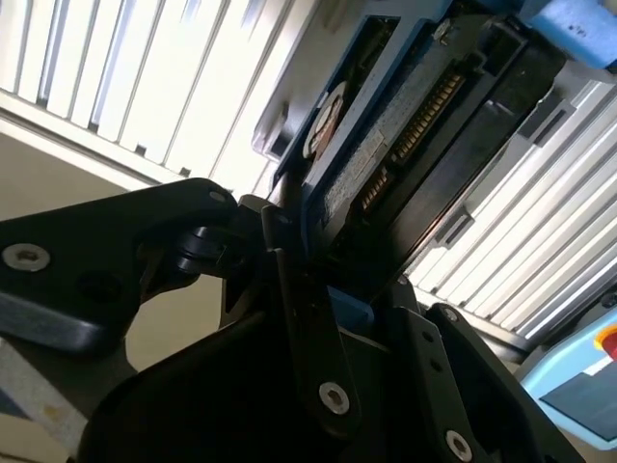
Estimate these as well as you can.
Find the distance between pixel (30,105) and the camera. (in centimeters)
30.2 centimeters

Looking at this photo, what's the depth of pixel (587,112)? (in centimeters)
31.2 centimeters

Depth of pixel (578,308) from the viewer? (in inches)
16.6 inches

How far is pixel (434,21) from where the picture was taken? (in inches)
4.0 inches

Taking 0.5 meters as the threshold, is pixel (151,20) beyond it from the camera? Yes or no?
no

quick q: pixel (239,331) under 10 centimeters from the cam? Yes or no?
yes

